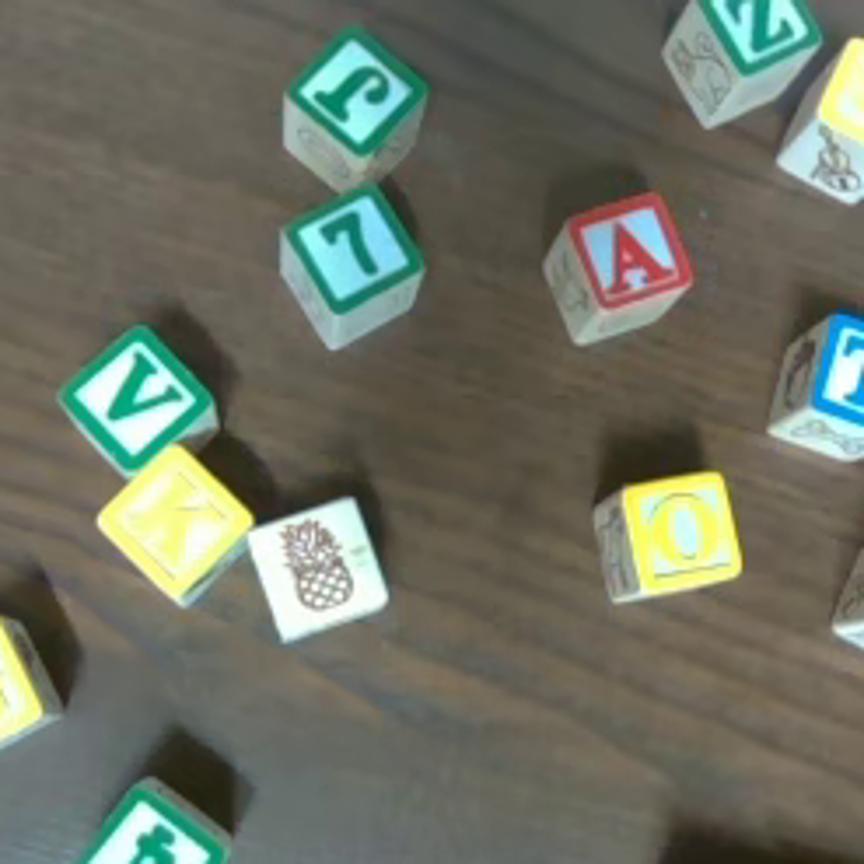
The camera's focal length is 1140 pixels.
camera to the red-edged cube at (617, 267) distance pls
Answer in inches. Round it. 12 in
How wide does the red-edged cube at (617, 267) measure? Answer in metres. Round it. 0.04 m
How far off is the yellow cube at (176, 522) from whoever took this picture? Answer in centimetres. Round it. 30 cm
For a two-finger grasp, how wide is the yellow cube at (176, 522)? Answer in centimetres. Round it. 3 cm
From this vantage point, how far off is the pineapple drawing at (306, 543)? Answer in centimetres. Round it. 30 cm
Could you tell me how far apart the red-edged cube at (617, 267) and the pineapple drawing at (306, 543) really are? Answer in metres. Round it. 0.12 m
